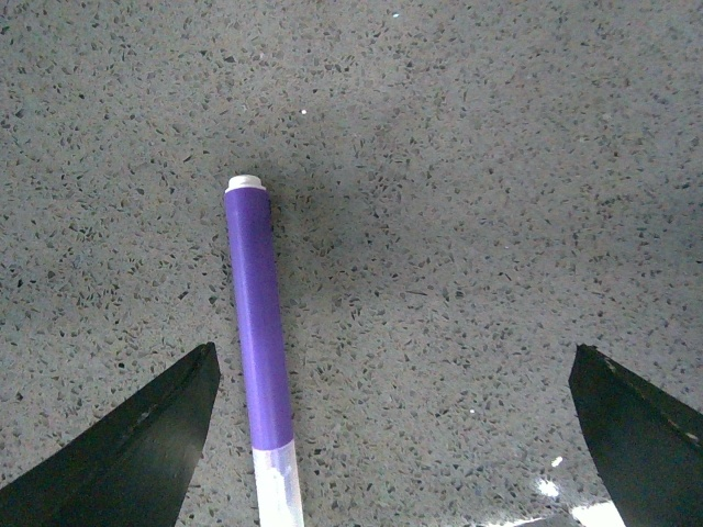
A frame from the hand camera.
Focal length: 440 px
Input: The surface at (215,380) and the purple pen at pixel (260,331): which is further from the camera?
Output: the purple pen at pixel (260,331)
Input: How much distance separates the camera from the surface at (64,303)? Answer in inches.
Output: 6.3 in
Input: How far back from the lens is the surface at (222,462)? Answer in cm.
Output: 15.9 cm
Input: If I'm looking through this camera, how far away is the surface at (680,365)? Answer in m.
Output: 0.173 m
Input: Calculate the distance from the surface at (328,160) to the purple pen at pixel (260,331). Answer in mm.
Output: 70 mm
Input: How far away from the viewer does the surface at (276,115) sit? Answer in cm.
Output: 17.2 cm
